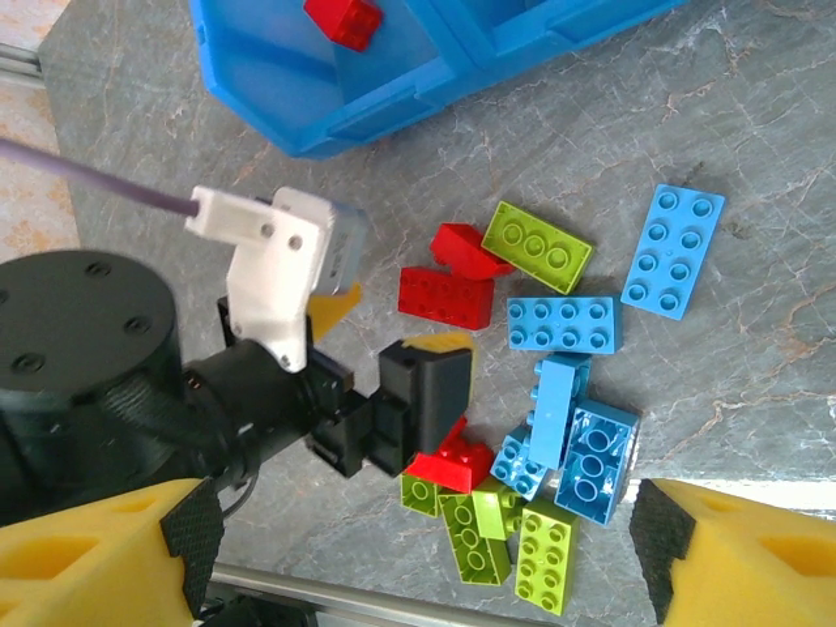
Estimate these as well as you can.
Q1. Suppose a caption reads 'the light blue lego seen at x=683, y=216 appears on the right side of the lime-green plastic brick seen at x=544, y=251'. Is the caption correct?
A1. yes

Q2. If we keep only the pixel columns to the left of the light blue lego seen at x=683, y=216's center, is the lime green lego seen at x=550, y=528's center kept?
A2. yes

